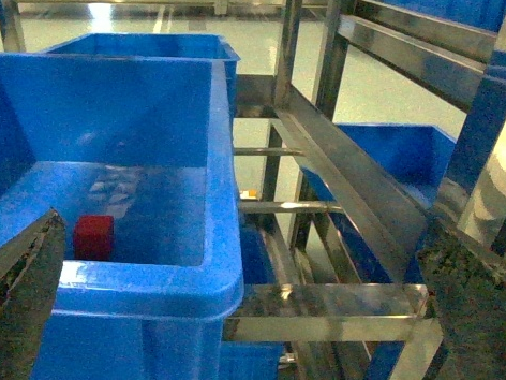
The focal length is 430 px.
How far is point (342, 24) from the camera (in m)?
0.90
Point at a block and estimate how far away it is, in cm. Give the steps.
Pixel: (93, 237)
Endpoints: (73, 237), (113, 237)
Size in pixels = 113 − 73 = 40 px
Actual size ≈ 3.9 cm
Distance from the camera = focal length × actual size / size in pixels = 430 × 3.9 / 40 = 41.9 cm
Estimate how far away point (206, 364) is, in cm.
21.8
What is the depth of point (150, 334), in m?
0.21
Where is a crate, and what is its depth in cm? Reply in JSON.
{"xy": [152, 278], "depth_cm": 18.0}
